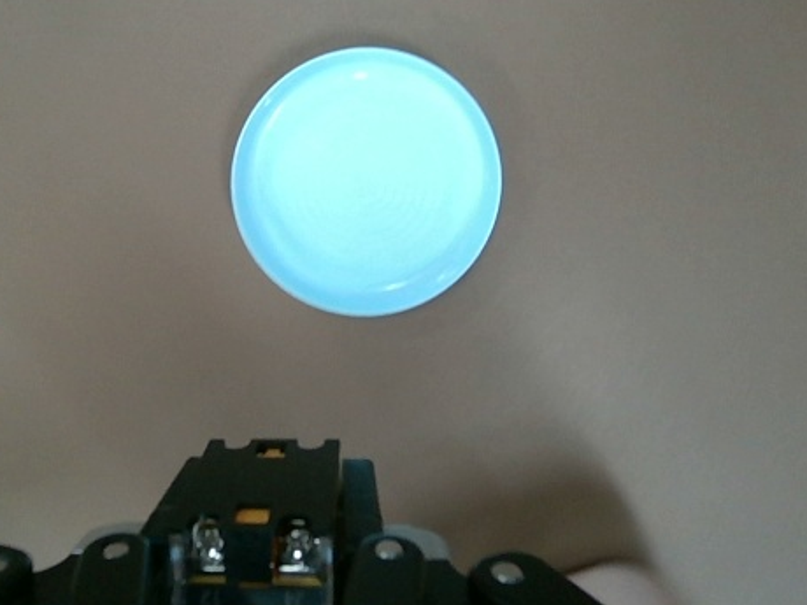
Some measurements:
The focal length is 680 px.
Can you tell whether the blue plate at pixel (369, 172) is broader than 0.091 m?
Yes
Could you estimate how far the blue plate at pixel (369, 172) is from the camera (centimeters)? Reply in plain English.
From where the picture was taken, the blue plate at pixel (369, 172) is about 48.1 cm away.
